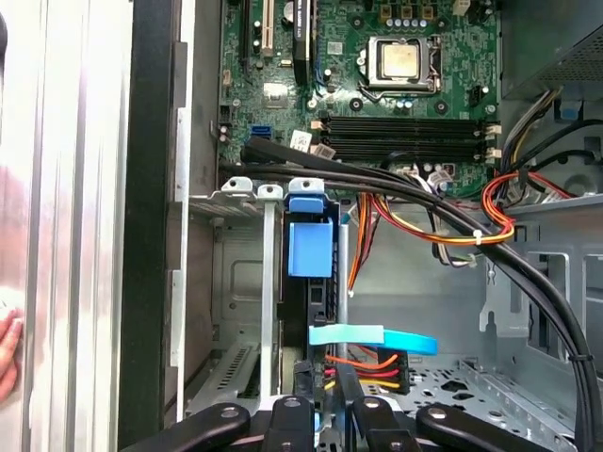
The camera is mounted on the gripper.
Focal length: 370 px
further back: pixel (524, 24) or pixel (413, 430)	pixel (524, 24)
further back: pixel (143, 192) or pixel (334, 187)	pixel (334, 187)
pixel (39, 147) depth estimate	34.3 cm
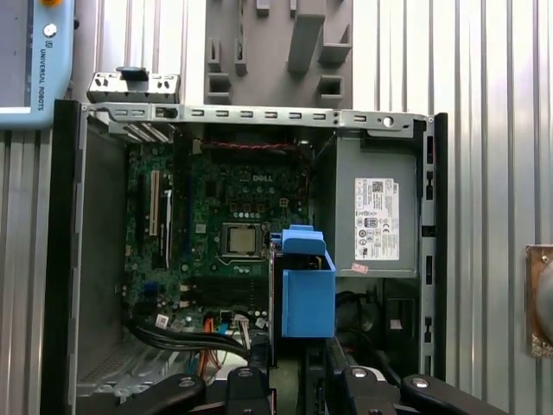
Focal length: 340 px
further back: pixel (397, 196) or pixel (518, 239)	pixel (518, 239)
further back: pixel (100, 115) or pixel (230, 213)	pixel (230, 213)
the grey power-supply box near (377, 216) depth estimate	32.3 cm
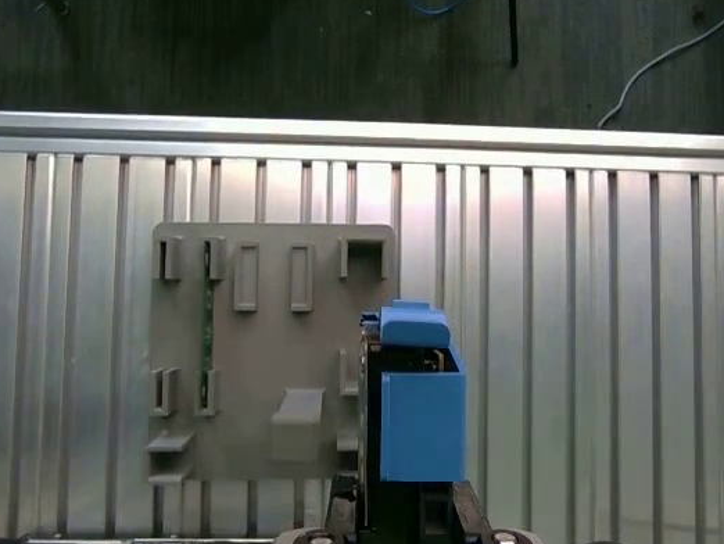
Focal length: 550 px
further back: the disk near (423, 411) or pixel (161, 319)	pixel (161, 319)
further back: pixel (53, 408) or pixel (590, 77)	pixel (590, 77)
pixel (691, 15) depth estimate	136.4 cm
